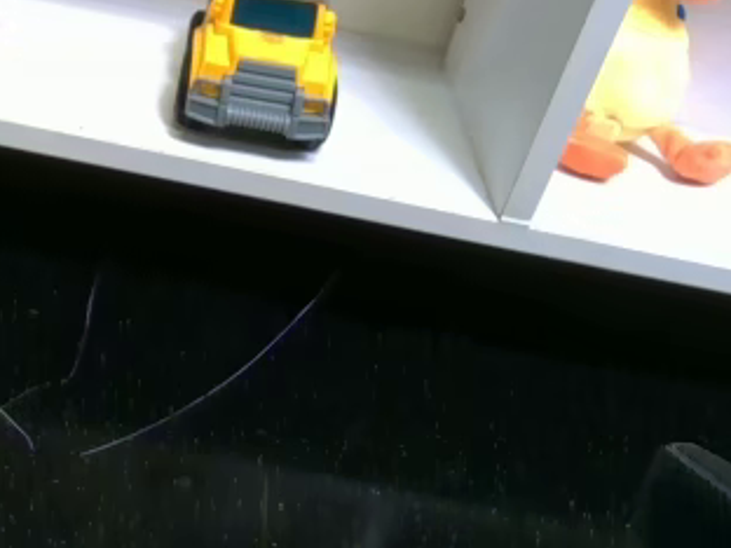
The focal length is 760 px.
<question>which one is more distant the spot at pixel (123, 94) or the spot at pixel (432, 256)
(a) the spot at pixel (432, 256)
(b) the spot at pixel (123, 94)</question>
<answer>(a)</answer>
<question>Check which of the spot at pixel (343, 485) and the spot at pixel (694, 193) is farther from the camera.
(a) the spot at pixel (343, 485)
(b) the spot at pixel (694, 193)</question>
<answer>(b)</answer>
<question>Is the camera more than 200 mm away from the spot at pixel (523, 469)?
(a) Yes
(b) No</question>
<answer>(a)</answer>
